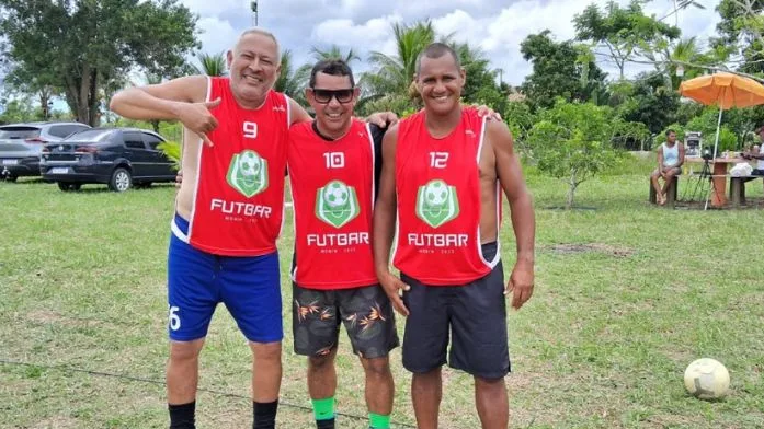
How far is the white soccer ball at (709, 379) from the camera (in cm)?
407.8
